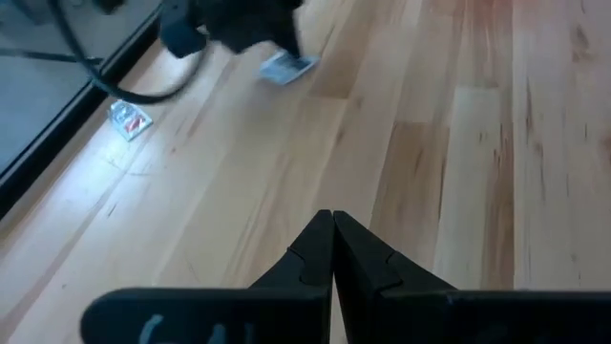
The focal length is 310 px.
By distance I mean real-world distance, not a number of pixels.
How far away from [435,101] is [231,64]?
220 mm

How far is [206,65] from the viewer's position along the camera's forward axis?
0.353 meters

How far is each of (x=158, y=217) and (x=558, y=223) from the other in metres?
0.283

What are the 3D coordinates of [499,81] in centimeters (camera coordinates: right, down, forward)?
(16.3, -8.0, 26.0)

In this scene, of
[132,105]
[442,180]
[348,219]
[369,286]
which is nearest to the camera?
[369,286]

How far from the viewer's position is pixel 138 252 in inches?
9.23

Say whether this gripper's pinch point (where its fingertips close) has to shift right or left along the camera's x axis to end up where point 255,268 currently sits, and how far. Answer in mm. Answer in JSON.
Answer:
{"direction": "left", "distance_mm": 46}

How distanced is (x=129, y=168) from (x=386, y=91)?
0.808 feet

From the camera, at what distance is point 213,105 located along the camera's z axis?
0.312 meters

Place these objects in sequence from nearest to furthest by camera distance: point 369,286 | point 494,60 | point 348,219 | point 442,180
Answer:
point 369,286 < point 348,219 < point 442,180 < point 494,60

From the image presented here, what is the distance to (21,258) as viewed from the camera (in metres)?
0.252

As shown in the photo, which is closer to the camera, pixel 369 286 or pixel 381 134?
pixel 369 286

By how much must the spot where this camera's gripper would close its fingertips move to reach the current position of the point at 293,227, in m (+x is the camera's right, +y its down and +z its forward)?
(-0.020, 0.018, 0.113)

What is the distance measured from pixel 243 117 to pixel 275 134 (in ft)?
0.138

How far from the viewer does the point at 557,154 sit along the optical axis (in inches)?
8.47

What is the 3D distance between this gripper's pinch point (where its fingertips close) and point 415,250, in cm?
11.1

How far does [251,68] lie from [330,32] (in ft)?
0.316

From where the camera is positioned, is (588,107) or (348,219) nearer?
(348,219)

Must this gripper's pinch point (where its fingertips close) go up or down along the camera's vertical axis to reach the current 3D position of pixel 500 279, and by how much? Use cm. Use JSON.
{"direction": "down", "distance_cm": 4.2}

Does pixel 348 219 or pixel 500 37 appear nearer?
pixel 348 219

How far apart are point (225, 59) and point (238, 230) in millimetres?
216

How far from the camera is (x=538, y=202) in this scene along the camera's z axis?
199 mm

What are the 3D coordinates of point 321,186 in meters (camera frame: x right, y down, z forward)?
(0.011, 0.009, 0.237)

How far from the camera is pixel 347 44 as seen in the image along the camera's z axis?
32.6 cm

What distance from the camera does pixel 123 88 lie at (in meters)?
0.360

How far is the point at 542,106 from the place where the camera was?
0.238 m

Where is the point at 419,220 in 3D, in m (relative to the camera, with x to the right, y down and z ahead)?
(0.076, 0.030, 0.208)
